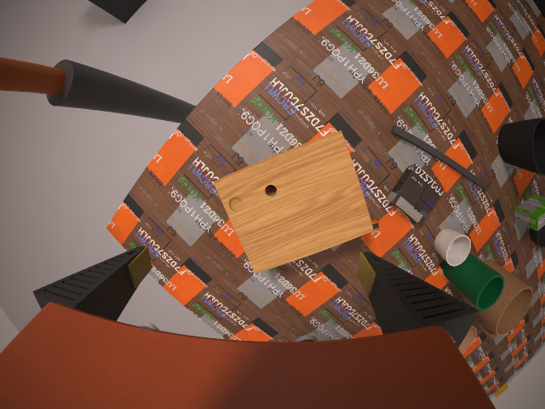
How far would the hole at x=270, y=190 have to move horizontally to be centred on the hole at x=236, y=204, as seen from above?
roughly 4 cm
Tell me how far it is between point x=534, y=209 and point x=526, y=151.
roughly 15 cm
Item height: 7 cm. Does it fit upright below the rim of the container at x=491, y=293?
yes
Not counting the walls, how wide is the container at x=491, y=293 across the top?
roughly 5 cm
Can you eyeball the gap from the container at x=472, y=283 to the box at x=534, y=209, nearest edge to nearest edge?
roughly 14 cm
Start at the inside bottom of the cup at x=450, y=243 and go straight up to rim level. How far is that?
roughly 4 cm
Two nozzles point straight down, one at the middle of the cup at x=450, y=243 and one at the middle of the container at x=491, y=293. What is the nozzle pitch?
roughly 6 cm
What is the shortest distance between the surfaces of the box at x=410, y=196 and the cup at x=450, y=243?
roughly 5 cm
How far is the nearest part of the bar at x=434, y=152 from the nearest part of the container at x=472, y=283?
roughly 11 cm
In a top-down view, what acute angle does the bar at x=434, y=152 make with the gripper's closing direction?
roughly 20 degrees
